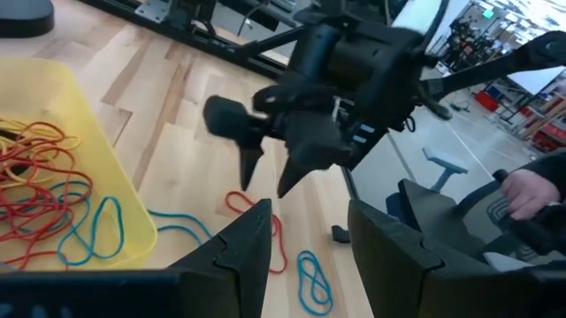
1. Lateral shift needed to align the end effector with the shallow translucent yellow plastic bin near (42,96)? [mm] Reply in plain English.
Approximately 299 millimetres left.
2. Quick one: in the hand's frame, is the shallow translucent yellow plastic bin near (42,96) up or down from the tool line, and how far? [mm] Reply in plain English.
Nudge it 14 millimetres up.
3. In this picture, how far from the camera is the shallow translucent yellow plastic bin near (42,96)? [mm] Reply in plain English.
It's about 334 millimetres away.
